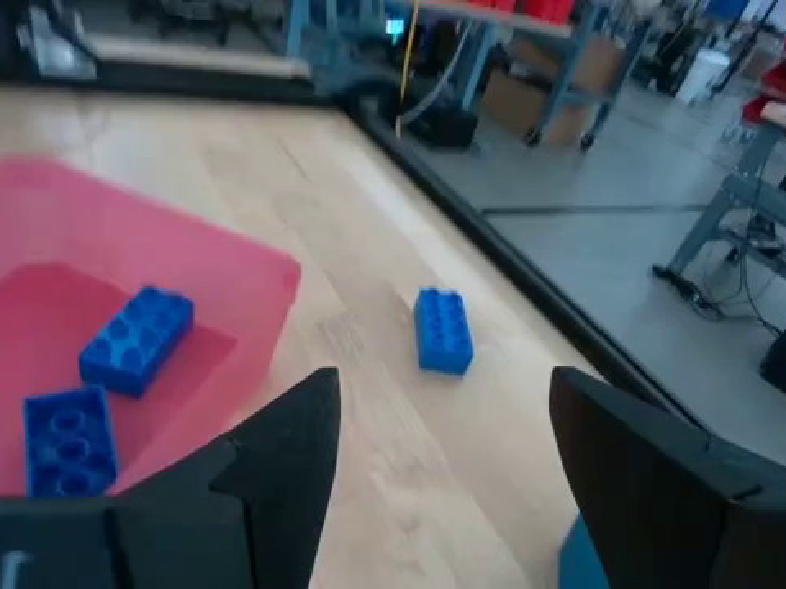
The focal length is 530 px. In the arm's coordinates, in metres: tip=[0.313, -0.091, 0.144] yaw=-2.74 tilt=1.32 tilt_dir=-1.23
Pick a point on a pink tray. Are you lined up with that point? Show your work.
Pink tray: at (15, 251)
Going straight down, the gripper lands: below the image
Gap right in the image ~ -0.210 m
Gap up in the image ~ 0.190 m
Image right, in the arm's axes = (cos(yaw), sin(yaw)) = (cos(-2.74), sin(-2.74)) = (-0.920, -0.391)
Image up, in the arm's axes = (-sin(yaw), cos(yaw)) = (0.391, -0.920)
Move = gap right * image right + gap up * image up = -0.210 * (-0.920, -0.391) + 0.190 * (0.391, -0.920) = (0.267, -0.093) m
Target = tip + move = (0.313, -0.091) + (0.267, -0.093) = (0.580, -0.184) m
Distance to move = sqrt(0.267**2 + (-0.093)**2) = 0.283 m
Lined up (within 0.02 m)? 0.283 >= 0.02, so no
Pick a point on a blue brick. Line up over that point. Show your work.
Blue brick: at (69, 434)
Going straight down, the gripper lands: below the image
Gap right in the image ~ -0.121 m
Gap up in the image ~ 0.069 m
Image right, in the arm's axes = (cos(yaw), sin(yaw)) = (cos(-2.74), sin(-2.74)) = (-0.920, -0.391)
Image up, in the arm's axes = (-sin(yaw), cos(yaw)) = (0.391, -0.920)
Move = gap right * image right + gap up * image up = -0.121 * (-0.920, -0.391) + 0.069 * (0.391, -0.920) = (0.138, -0.016) m
Target = tip + move = (0.313, -0.091) + (0.138, -0.016) = (0.451, -0.107) m
Distance to move = sqrt(0.138**2 + (-0.016)**2) = 0.139 m
Lined up before the move (within 0.02 m)? 0.139 >= 0.02, so no
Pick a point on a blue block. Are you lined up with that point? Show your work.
Blue block: at (123, 357)
Going straight down, the gripper lands: below the image
Gap right in the image ~ -0.119 m
Gap up in the image ~ 0.120 m
Image right, in the arm's axes = (cos(yaw), sin(yaw)) = (cos(-2.74), sin(-2.74)) = (-0.920, -0.391)
Image up, in the arm's axes = (-sin(yaw), cos(yaw)) = (0.391, -0.920)
Move = gap right * image right + gap up * image up = -0.119 * (-0.920, -0.391) + 0.120 * (0.391, -0.920) = (0.156, -0.064) m
Target = tip + move = (0.313, -0.091) + (0.156, -0.064) = (0.469, -0.155) m
Distance to move = sqrt(0.156**2 + (-0.064)**2) = 0.169 m
Lined up (within 0.02 m)? 0.169 >= 0.02, so no
